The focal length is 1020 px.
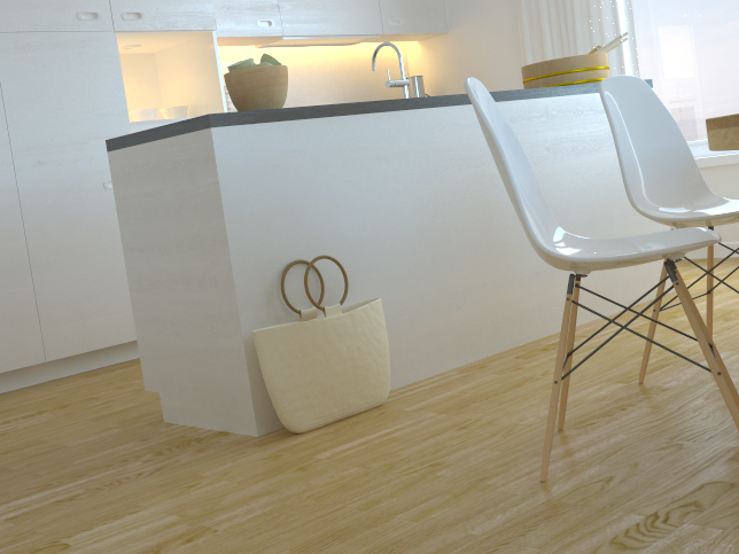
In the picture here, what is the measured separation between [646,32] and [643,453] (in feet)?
12.9

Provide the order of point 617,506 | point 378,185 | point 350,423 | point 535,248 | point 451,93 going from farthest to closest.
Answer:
point 451,93 > point 378,185 > point 350,423 > point 535,248 > point 617,506

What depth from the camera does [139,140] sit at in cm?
317

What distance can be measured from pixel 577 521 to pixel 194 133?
160 cm

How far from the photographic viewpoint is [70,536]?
229cm

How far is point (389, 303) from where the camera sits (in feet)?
11.0

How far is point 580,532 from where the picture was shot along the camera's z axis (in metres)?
1.92

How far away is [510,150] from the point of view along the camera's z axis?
2458mm

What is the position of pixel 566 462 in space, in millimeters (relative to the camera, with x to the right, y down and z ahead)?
(447, 422, 2347)

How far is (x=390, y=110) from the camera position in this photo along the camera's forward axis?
134 inches

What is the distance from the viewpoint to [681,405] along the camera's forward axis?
2.70m

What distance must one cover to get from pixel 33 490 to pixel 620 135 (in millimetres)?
1926

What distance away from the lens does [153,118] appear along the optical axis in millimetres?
5132

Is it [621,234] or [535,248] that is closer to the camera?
[535,248]

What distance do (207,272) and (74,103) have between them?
75.1 inches

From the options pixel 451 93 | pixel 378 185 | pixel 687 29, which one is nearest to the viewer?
pixel 378 185

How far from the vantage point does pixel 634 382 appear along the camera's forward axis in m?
3.02

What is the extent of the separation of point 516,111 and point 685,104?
216 centimetres

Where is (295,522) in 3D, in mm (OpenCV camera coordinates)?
(-159, 525, 2182)

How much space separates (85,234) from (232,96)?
1677mm

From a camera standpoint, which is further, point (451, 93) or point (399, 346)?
point (451, 93)

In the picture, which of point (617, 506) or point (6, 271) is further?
point (6, 271)

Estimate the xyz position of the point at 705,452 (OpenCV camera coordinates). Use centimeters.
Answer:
(74, 39, 229)
